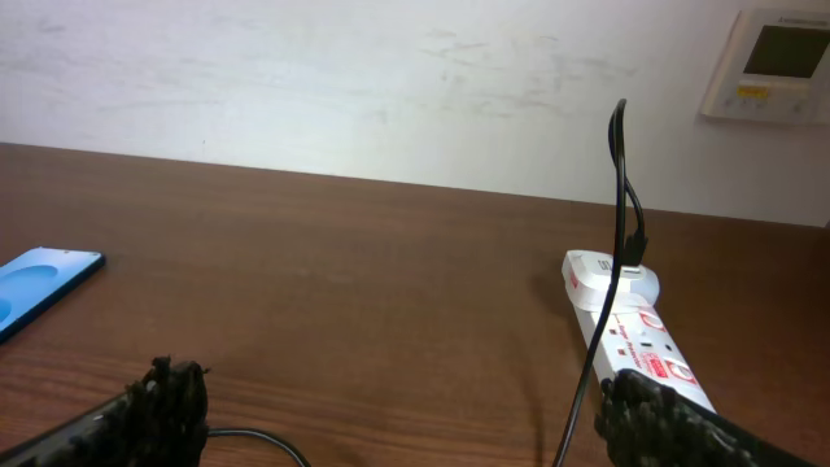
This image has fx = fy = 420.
Robot, is the phone under 1 m from your finger tips? Format: JSON
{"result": true}
